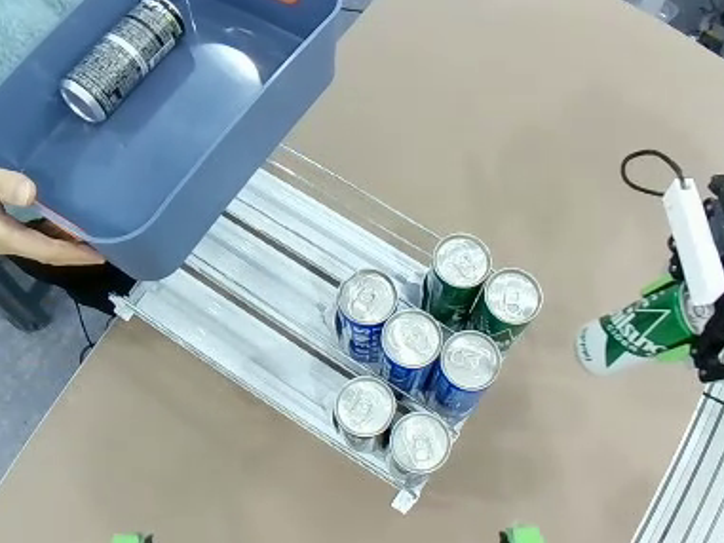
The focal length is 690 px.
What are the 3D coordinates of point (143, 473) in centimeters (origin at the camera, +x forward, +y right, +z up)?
(65.7, -22.5, -20.6)

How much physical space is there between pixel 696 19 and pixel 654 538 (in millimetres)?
2011

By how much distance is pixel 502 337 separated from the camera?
613 mm

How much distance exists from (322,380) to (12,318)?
120.3 cm

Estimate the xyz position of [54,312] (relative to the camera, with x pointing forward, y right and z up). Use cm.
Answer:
(165.0, -79.6, -9.5)

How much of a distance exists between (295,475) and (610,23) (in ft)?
2.422

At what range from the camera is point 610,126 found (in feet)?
2.700

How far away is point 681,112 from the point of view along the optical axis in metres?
0.838

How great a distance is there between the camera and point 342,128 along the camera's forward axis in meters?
0.810

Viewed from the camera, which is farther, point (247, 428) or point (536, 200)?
point (536, 200)

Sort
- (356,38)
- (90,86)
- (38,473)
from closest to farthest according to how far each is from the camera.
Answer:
(90,86), (38,473), (356,38)

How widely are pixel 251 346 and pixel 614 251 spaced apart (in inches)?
16.68

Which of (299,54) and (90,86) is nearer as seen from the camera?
(299,54)

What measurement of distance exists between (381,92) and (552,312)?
33.8cm

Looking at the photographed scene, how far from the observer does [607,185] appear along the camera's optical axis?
31.08 inches

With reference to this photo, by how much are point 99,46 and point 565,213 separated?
530 millimetres

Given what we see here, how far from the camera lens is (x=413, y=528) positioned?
643mm

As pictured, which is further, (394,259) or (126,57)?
(394,259)

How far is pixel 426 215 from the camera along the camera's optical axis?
76.8cm

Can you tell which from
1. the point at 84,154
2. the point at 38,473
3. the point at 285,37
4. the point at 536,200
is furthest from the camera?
the point at 536,200

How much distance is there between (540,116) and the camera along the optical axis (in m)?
0.823

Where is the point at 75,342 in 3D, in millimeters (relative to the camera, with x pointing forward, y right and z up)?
(1625, -727, -172)

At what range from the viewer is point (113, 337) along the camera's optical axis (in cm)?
71.1
